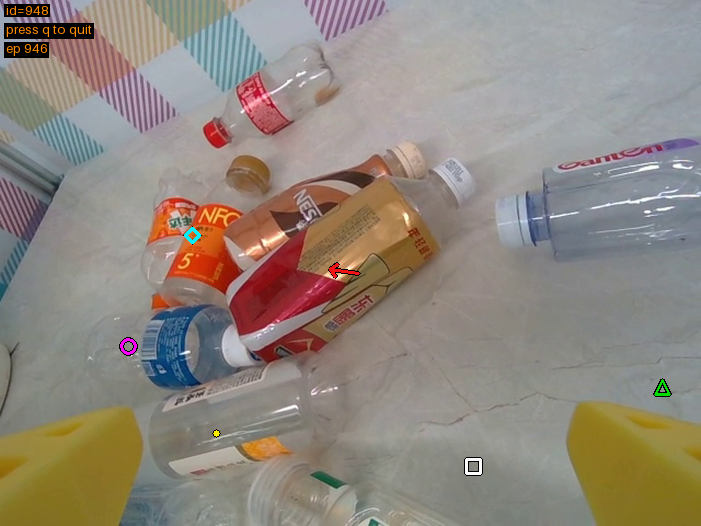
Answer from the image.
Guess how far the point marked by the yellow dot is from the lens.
About 261 millimetres.
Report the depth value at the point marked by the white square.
About 232 millimetres.
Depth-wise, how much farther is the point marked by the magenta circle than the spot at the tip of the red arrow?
About 60 millimetres.
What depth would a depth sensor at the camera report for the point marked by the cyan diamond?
About 361 millimetres.
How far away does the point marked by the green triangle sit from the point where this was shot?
About 210 millimetres.
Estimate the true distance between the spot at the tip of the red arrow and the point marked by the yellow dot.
About 122 millimetres.
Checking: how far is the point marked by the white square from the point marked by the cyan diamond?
About 272 millimetres.
